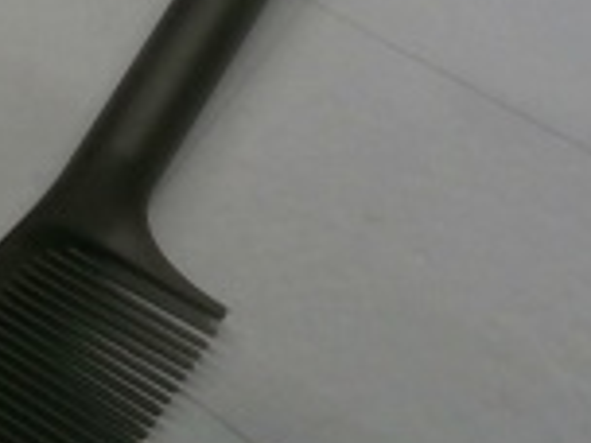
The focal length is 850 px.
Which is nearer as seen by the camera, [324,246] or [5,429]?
[5,429]

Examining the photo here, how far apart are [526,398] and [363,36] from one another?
0.086 meters

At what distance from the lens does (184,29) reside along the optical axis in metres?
0.182

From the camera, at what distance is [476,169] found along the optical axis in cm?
19.3

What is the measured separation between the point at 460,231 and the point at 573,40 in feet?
0.181

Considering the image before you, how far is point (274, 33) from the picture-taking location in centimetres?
20.1

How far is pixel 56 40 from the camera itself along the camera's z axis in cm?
19.6

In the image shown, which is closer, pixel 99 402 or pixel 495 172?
pixel 99 402

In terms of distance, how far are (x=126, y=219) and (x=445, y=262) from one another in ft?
0.220

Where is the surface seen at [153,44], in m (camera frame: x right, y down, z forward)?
(-0.031, -0.039, 0.182)

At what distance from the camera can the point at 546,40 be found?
20.5cm

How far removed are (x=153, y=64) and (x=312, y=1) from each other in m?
0.046

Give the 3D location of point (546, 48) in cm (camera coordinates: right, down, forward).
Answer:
(5.6, -4.0, 20.4)

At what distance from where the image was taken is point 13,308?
0.543 feet

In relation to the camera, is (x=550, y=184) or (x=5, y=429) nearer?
(x=5, y=429)

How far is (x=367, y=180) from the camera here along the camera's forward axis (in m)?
0.190

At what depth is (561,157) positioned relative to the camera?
19.6 cm

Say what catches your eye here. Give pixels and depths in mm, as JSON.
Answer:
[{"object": "comb", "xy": [103, 273], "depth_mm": 170}]
